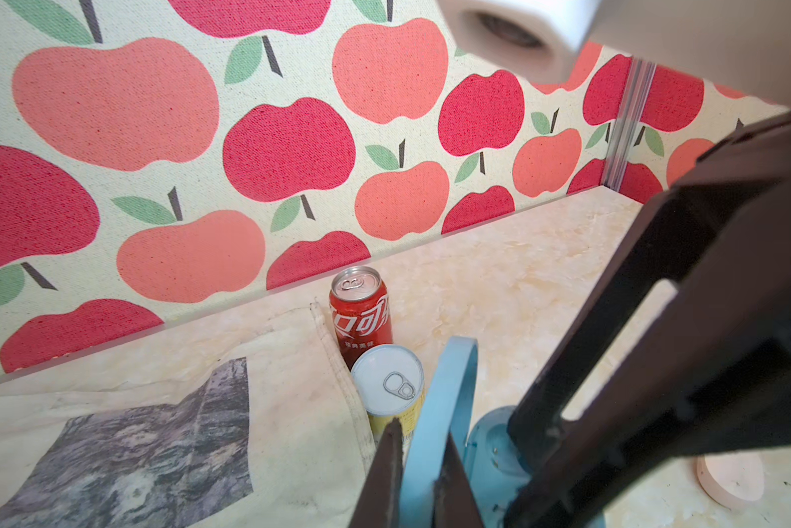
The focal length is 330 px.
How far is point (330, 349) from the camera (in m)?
0.37
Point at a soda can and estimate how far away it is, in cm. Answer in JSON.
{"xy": [357, 293], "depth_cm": 35.2}
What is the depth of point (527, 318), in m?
0.47
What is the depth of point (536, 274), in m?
0.54
